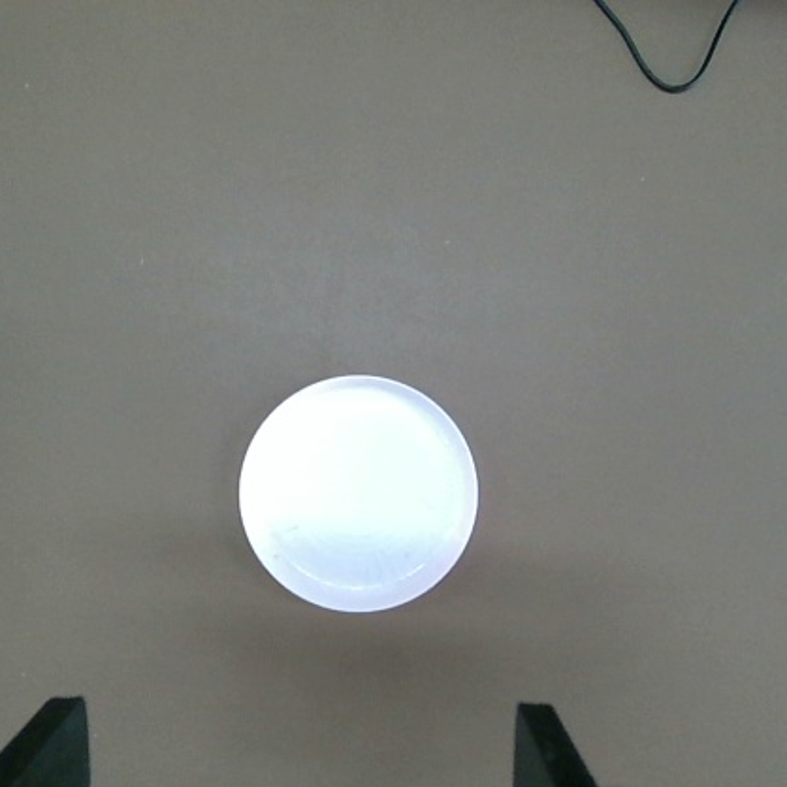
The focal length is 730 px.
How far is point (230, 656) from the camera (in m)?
0.592
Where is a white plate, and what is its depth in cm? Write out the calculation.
Position in the image: (358, 481)
Edges: (240, 494), (477, 494)
Size in pixels = 477 - 240 = 237 px
Physical size ≈ 18.4 cm
Distance = focal length × physical size / size in pixels = 730 × 18.4 / 237 = 56.7 cm
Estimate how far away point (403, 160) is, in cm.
56.4
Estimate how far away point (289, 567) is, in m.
0.579
